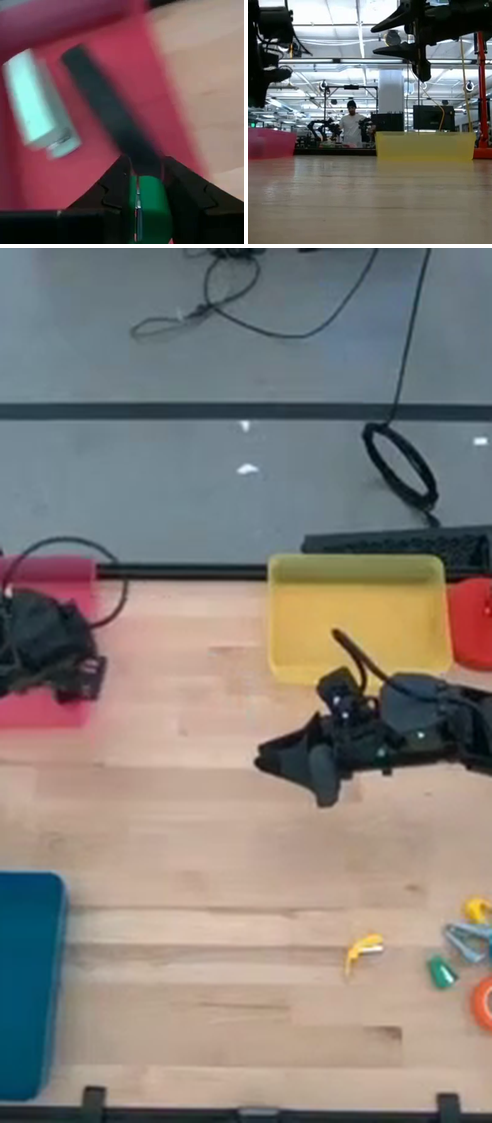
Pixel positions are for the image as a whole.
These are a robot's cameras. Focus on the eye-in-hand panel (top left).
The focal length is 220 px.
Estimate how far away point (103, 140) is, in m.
0.242
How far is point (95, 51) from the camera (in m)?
0.269
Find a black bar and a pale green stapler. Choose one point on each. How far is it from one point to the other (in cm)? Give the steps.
Black bar: pixel (102, 102), depth: about 19.3 cm
Pale green stapler: pixel (34, 102), depth: about 20.4 cm
Difference in the image plane: about 6.4 cm
Depth difference = 20.4 - 19.3 = 1.1 cm
Straight-line distance = sqrt(difference in the image plane^2 + depth difference^2) = sqrt(6.4^2 + 1.1^2) = 6.5 cm
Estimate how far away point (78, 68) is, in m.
0.200
